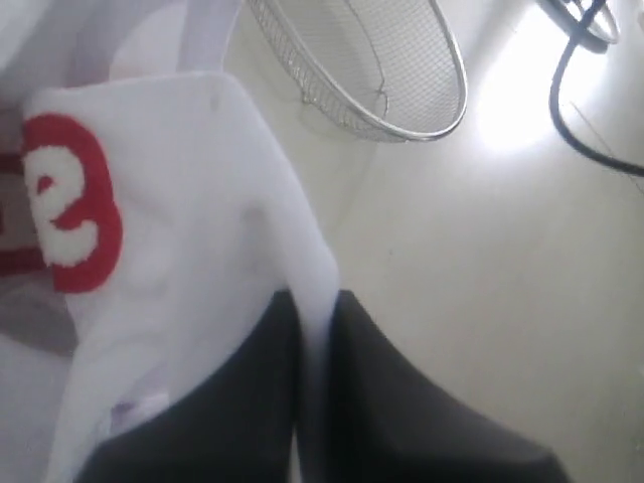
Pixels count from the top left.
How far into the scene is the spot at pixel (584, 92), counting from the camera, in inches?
Looks like 29.2 inches.
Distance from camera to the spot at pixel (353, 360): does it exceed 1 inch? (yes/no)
yes
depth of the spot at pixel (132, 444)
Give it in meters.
Around 0.055 meters.
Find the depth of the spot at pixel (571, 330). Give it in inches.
Depth: 19.1 inches.
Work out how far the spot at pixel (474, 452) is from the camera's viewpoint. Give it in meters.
Its depth is about 0.054 meters.
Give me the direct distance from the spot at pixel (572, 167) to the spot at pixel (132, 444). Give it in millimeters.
I'd say 666 millimeters.
